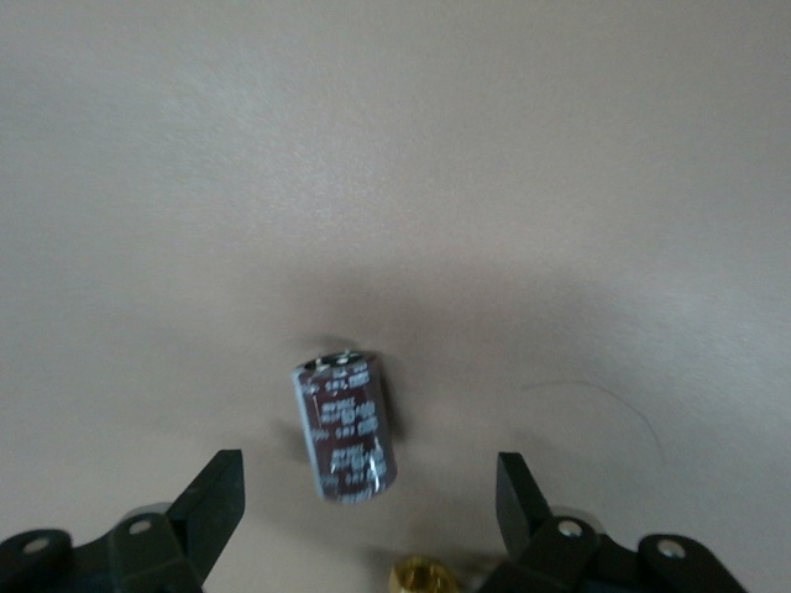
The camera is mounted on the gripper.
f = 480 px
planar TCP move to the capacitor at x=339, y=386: 1.0 cm left, 3.4 cm up
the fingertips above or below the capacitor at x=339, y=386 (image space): below
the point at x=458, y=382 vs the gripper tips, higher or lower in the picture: higher
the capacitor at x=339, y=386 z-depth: 16.1 cm
